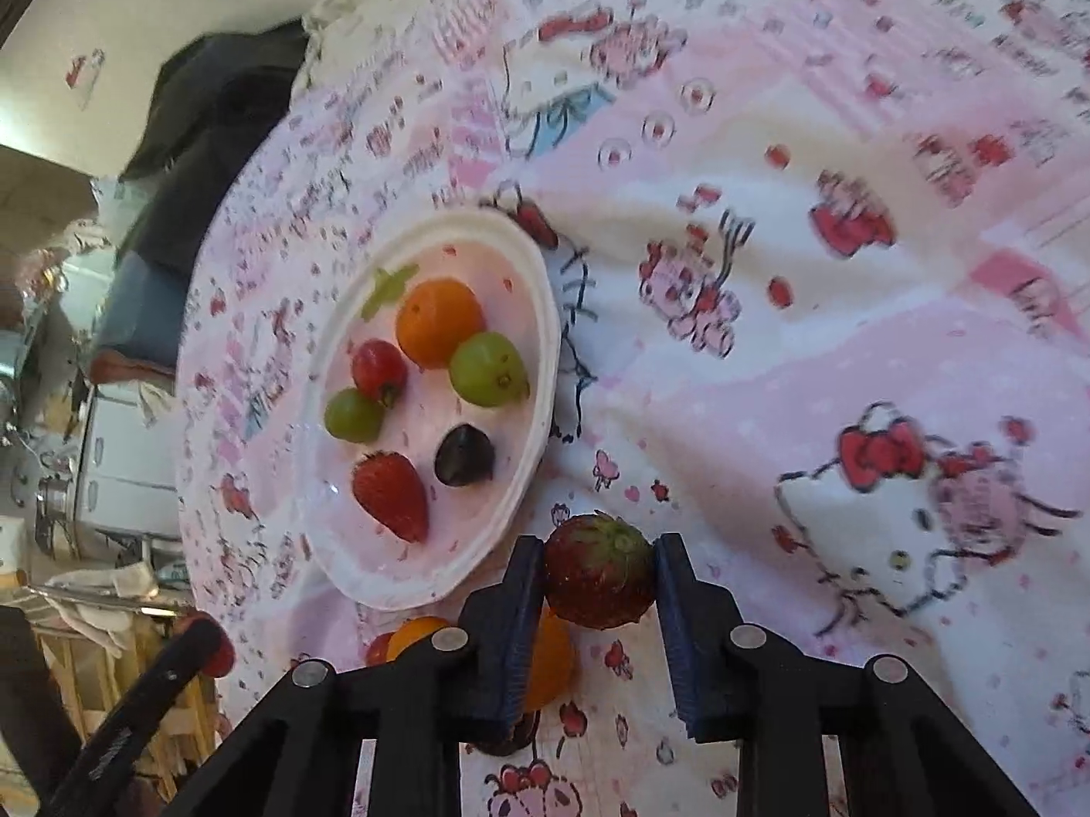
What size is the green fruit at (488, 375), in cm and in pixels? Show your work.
Real span ~ 3.1 cm
Edge pixels: (475, 334), (498, 406)
Apparent span = sqrt((498 - 475)**2 + (406 - 334)**2) = 76 px
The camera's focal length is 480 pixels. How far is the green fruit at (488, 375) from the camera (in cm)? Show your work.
Depth = focal length * real span / apparent span = 480 * 3.1 / 76 = 19.6 cm
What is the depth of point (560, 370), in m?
0.18
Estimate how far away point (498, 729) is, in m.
0.06
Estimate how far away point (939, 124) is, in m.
0.10
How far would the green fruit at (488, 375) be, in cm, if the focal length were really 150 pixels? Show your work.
Depth = focal length * real span / apparent span = 150 * 3.1 / 76 = 6.1 cm
